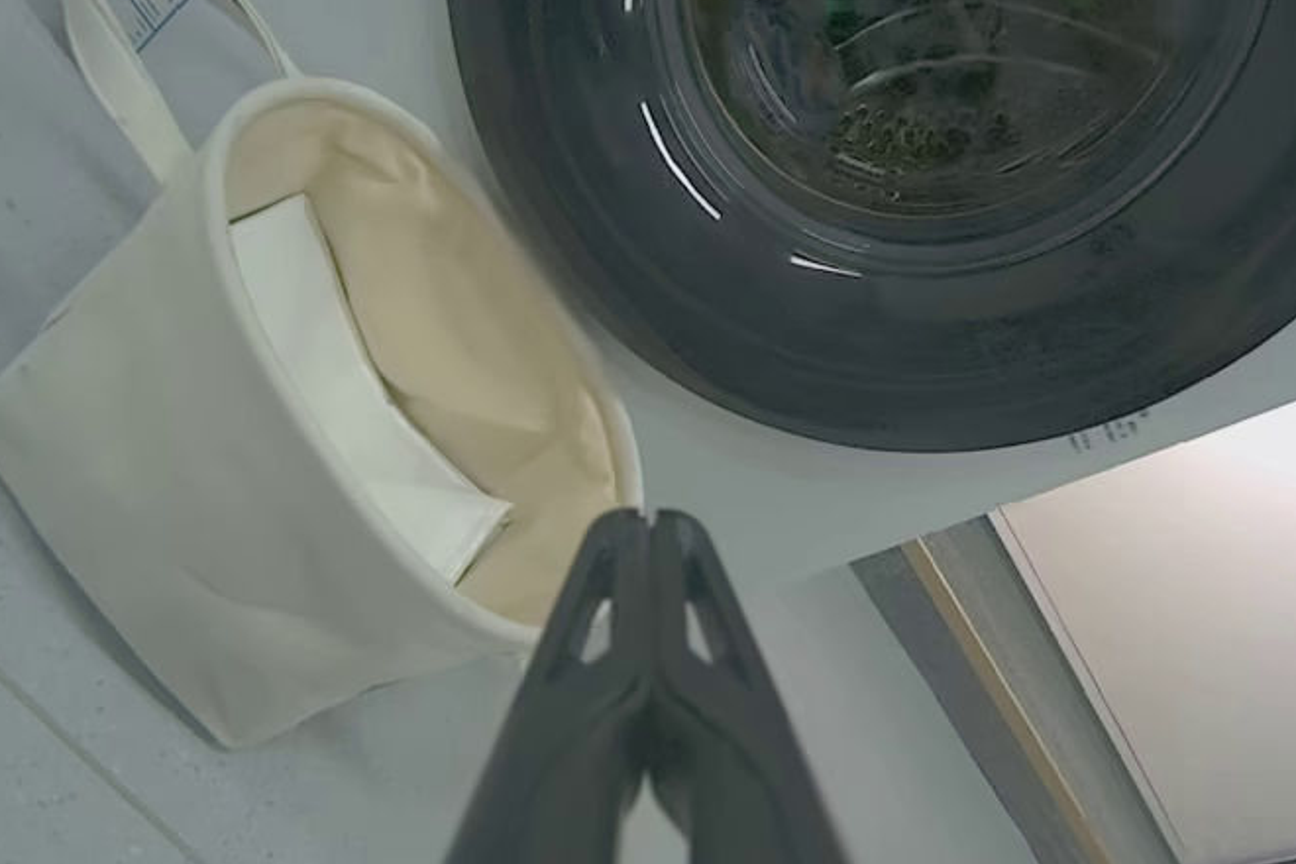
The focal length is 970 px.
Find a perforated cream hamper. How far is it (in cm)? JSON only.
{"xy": [144, 432], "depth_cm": 41.3}
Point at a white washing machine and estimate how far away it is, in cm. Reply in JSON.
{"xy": [764, 30], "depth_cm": 52.3}
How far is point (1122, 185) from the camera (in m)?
0.50
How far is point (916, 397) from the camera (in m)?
0.55
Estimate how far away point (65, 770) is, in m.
0.46
